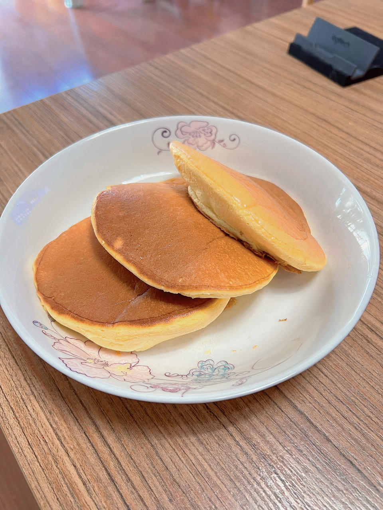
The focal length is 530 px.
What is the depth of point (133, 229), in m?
0.306
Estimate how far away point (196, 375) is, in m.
0.287
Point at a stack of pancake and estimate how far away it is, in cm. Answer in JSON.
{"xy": [170, 254], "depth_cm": 29.3}
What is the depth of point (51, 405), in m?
0.280
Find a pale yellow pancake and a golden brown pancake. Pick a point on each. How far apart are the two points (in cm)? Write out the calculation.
Pale yellow pancake: at (249, 210), depth ≈ 29.7 cm
Golden brown pancake: at (111, 296), depth ≈ 29.7 cm
Gap in the image plane ≈ 9.0 cm
Depth gap = 29.7 - 29.7 = 0.0 cm
Distance = √(gap in the image plane² + depth gap²) = √(9.0² + 0.0²) = 9.0 cm
